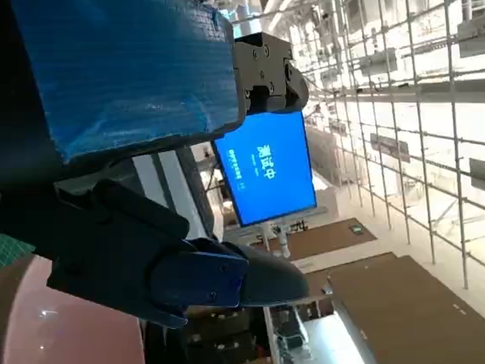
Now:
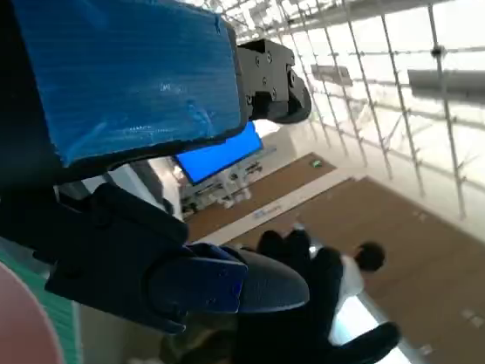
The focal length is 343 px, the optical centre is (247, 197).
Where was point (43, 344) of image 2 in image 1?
[127, 350]
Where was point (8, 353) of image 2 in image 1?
[98, 350]
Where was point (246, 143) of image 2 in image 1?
[302, 198]
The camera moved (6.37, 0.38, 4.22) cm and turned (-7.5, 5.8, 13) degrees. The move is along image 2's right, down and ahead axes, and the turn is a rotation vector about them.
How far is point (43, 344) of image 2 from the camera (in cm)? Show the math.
Same point in image 1: (127, 350)
Lens distortion: small
With the camera's turn undone = (127, 350) rotated by (7.5, -5.8, -13) degrees = (127, 329)
Shift in x = 127 − 43 = 84 px
Pixels from centre = 127 − 247 = -120 px
Depth = (focal length × move right − pixels from centre × move ahead) ÷ shift = (343 × 6.37 − (-120) × 4.22) ÷ 84 = (2184.91 − (-506.4)) ÷ 84 = 2691.31 ÷ 84 = 32.0 cm
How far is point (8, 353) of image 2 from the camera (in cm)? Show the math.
Same point in image 1: (98, 350)
Lens distortion: small
With the camera's turn undone = (98, 350) rotated by (7.5, -5.8, -13) degrees = (98, 337)
Shift in x = 98 − 8 = 90 px
Pixels from centre = 98 − 247 = -149 px
Depth = (focal length × move right − pixels from centre × move ahead) ÷ shift = (343 × 6.37 − (-149) × 4.22) ÷ 90 = (2184.91 − (-628.78)) ÷ 90 = 2813.69 ÷ 90 = 31.3 cm
